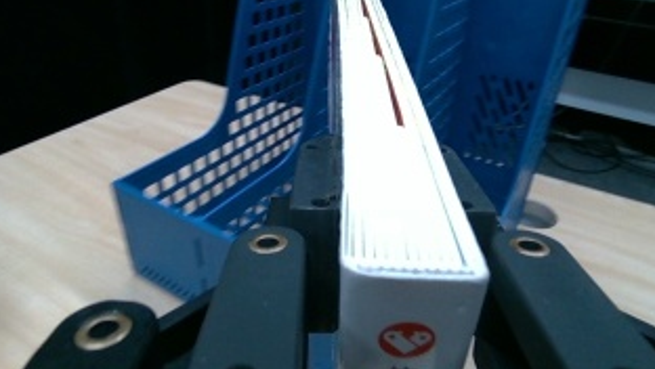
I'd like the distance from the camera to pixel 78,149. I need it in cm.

Pixel 78,149 sits about 54.2 cm away.

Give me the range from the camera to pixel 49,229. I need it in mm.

Somewhere near 420 mm.

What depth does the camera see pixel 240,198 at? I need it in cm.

It's 32.4 cm away.

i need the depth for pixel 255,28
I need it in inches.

Approximately 15.7 in.

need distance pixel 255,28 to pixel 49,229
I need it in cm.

Close to 26.3 cm.

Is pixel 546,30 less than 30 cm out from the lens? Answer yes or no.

no

